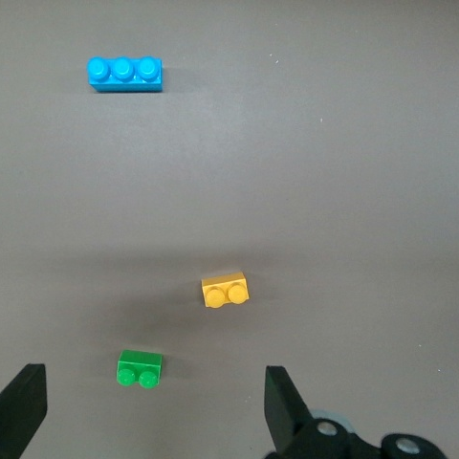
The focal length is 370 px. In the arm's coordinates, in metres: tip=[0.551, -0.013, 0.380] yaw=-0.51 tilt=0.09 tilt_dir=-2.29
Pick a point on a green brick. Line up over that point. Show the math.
Green brick: at (138, 365)
Going straight down, the gripper lands at: (178, 229)
Offset right in the picture ~ -0.063 m
Offset up in the picture ~ -0.193 m
Picture right, in the arm's axes = (cos(yaw), sin(yaw)) = (cos(-0.51), sin(-0.51)) = (0.873, -0.488)
Picture up, in the arm's axes = (-sin(yaw), cos(yaw)) = (0.488, 0.873)
Move = offset right * picture right + offset up * picture up = -0.063 * (0.873, -0.488) + (-0.193) * (0.488, 0.873) = (-0.149, -0.138) m
Target = tip + move = (0.551, -0.013) + (-0.149, -0.138) = (0.402, -0.151) m
Distance to move = sqrt((-0.149)**2 + (-0.138)**2) = 0.203 m
Already lined up (within 0.02 m)? 0.203 >= 0.02, so no
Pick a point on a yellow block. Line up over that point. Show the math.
Yellow block: at (223, 289)
Going straight down, the gripper lands at: (178, 229)
Offset right in the picture ~ 0.060 m
Offset up in the picture ~ -0.077 m
Picture right, in the arm's axes = (cos(yaw), sin(yaw)) = (cos(-0.51), sin(-0.51)) = (0.873, -0.488)
Picture up, in the arm's axes = (-sin(yaw), cos(yaw)) = (0.488, 0.873)
Move = offset right * picture right + offset up * picture up = 0.060 * (0.873, -0.488) + (-0.077) * (0.488, 0.873) = (0.015, -0.097) m
Target = tip + move = (0.551, -0.013) + (0.015, -0.097) = (0.566, -0.110) m
Distance to move = sqrt(0.015**2 + (-0.097)**2) = 0.098 m
Already lined up (within 0.02 m)? 0.098 >= 0.02, so no
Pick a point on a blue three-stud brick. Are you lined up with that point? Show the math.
Blue three-stud brick: at (121, 74)
Going straight down, the gripper lands at: (178, 229)
Offset right in the picture ~ -0.066 m
Offset up in the picture ~ 0.207 m
Picture right, in the arm's axes = (cos(yaw), sin(yaw)) = (cos(-0.51), sin(-0.51)) = (0.873, -0.488)
Picture up, in the arm's axes = (-sin(yaw), cos(yaw)) = (0.488, 0.873)
Move = offset right * picture right + offset up * picture up = -0.066 * (0.873, -0.488) + 0.207 * (0.488, 0.873) = (0.043, 0.213) m
Target = tip + move = (0.551, -0.013) + (0.043, 0.213) = (0.594, 0.200) m
Distance to move = sqrt(0.043**2 + 0.213**2) = 0.217 m
Lined up (within 0.02 m)? 0.217 >= 0.02, so no
